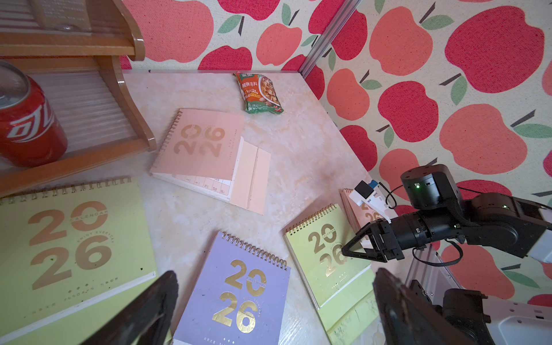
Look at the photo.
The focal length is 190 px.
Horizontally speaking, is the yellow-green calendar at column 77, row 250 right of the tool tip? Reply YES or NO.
NO
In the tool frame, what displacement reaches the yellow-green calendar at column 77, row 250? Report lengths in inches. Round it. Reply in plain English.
Move 9 inches left, 4 inches down and 4 inches forward.
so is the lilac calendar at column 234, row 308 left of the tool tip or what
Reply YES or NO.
YES
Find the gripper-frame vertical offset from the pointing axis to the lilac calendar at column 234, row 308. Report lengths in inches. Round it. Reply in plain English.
Around 9 inches down, I think.
